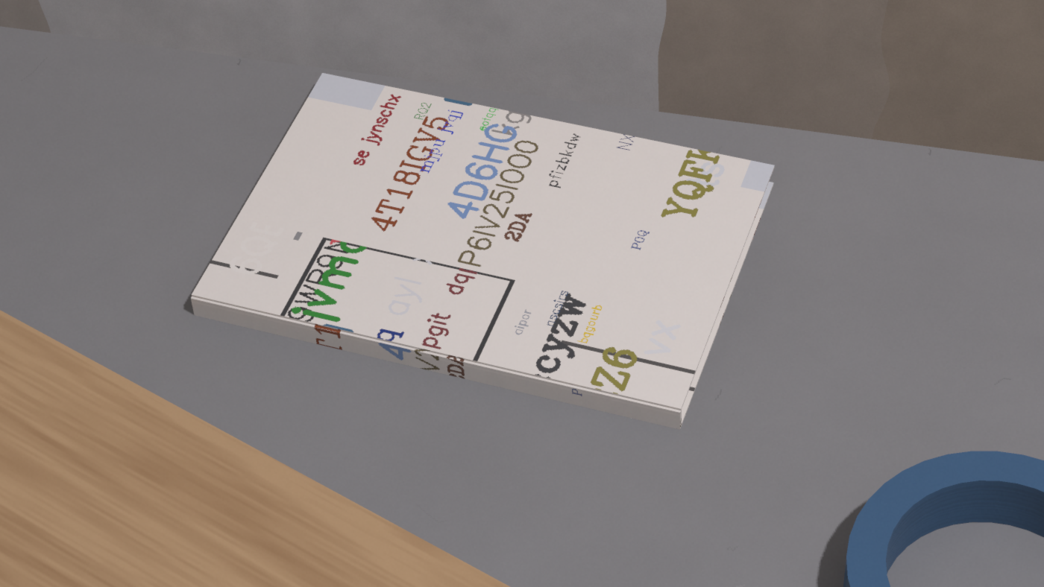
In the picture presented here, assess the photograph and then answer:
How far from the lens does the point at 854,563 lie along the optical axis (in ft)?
2.621

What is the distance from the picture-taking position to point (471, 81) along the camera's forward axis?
51.16 inches

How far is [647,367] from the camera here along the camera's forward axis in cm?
88.0

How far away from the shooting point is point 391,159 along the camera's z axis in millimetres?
963

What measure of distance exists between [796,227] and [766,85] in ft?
1.053

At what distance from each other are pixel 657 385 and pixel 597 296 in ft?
0.166

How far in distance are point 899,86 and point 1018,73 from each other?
0.062 meters

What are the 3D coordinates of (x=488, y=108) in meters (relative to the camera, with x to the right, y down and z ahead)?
(-0.014, -0.078, 0.981)

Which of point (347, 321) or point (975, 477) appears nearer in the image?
point (975, 477)

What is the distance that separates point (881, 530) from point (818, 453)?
61 mm

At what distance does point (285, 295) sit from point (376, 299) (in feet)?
0.118

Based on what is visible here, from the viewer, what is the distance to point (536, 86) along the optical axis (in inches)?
50.81

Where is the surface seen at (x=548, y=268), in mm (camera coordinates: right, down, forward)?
(10, -10, 917)

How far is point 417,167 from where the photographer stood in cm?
95.9

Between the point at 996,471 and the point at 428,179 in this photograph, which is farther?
the point at 428,179

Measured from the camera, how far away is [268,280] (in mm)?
919

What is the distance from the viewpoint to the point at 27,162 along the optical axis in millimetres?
986

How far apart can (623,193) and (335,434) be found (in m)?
0.159

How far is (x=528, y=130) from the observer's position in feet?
3.186

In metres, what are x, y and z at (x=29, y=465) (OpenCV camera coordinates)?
(-0.183, 0.064, 0.874)

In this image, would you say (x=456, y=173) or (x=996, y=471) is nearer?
(x=996, y=471)
